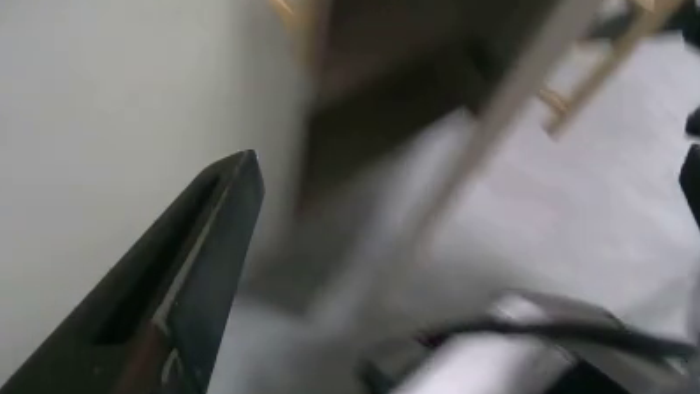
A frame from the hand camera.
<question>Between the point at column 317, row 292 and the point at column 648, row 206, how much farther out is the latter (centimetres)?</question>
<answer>16.2</answer>
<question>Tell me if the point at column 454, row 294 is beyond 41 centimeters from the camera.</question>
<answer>yes</answer>
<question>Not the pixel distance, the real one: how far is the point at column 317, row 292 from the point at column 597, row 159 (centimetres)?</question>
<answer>61.9</answer>
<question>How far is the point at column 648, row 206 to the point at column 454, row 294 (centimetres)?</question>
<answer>45.8</answer>
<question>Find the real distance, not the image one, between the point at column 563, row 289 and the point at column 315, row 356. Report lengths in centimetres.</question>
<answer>44.2</answer>
